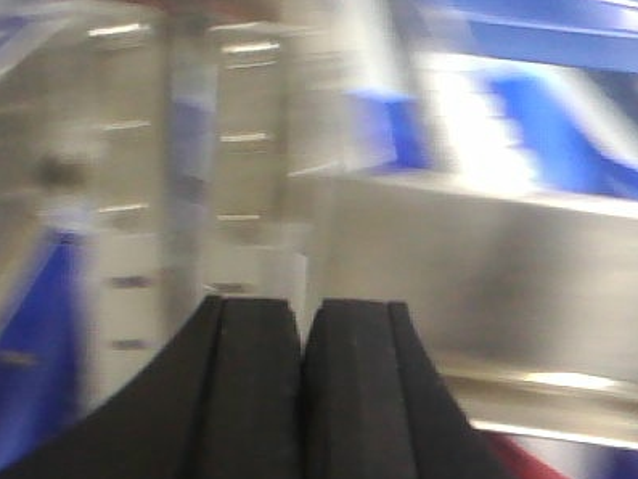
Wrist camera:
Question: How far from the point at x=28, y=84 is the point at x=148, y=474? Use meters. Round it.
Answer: 0.29

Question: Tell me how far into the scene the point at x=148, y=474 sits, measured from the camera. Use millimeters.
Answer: 71

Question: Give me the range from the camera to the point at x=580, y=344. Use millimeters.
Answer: 272

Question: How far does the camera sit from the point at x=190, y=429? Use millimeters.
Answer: 80

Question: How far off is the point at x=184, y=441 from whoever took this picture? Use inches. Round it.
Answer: 3

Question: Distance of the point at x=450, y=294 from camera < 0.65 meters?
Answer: yes

